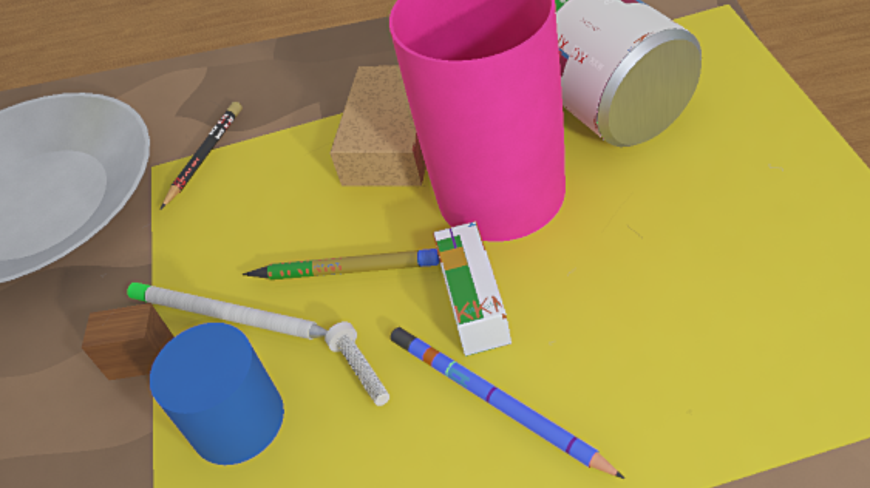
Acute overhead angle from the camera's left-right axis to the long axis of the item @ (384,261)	1 degree
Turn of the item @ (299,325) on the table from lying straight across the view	20 degrees
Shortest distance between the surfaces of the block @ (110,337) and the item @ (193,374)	3 centimeters
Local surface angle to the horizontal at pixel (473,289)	0 degrees
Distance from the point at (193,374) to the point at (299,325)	7 centimeters
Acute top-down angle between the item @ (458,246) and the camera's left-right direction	79 degrees
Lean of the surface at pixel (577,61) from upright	36 degrees
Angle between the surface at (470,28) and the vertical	0 degrees
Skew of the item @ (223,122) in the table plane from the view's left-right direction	69 degrees
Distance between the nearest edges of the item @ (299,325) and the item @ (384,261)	2 centimeters
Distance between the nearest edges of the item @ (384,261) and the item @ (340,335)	4 centimeters
